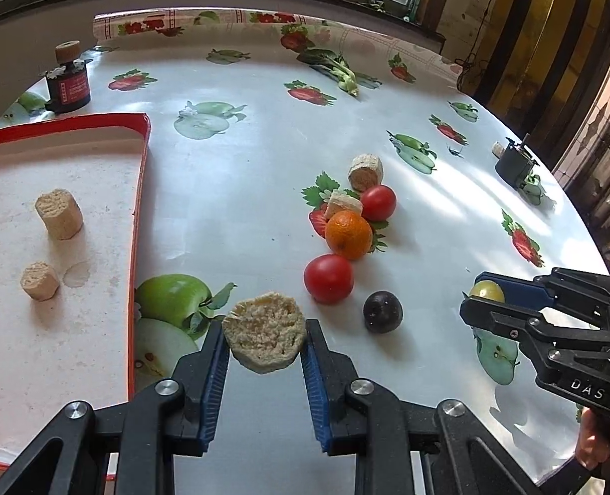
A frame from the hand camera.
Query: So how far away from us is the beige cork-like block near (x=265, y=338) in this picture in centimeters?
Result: 10.1 cm.
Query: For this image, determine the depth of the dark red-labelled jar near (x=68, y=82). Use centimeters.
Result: 25.6 cm.
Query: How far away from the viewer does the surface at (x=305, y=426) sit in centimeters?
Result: 15.3 cm.
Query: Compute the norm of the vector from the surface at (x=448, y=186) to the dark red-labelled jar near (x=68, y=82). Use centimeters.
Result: 49.5 cm.
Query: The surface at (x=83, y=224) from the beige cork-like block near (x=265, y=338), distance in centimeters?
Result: 18.3 cm.
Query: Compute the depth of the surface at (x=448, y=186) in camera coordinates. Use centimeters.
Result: 35.8 cm.
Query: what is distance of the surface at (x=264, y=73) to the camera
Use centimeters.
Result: 44.9 cm.
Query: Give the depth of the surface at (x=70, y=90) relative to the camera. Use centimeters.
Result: 26.5 cm.
